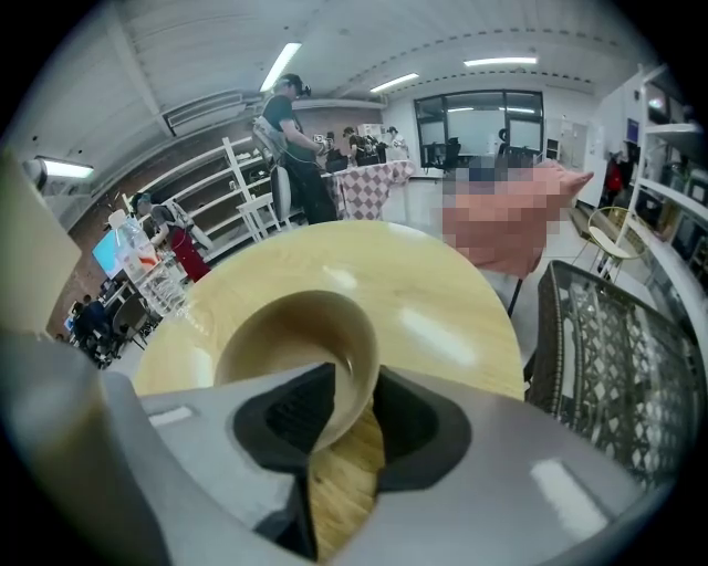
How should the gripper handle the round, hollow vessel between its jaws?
It should grip the rim gently but firmly and keep the vessel steady while lifting it.
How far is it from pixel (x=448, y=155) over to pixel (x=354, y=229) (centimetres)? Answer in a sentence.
I get 509.4 cm.
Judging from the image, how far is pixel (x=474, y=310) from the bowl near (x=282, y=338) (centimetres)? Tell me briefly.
Estimated: 18.8 cm.
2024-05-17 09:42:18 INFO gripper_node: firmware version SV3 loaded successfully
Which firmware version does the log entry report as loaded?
The log entry reports that firmware version SV3 was loaded.
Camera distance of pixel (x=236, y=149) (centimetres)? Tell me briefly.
About 216.0 cm from the camera.
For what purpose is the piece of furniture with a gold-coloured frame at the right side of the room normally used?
Sitting
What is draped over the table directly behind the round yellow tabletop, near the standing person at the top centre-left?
A checkered tablecloth
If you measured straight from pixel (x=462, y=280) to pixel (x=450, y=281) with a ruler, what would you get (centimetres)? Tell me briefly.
Just about 1.6 cm.
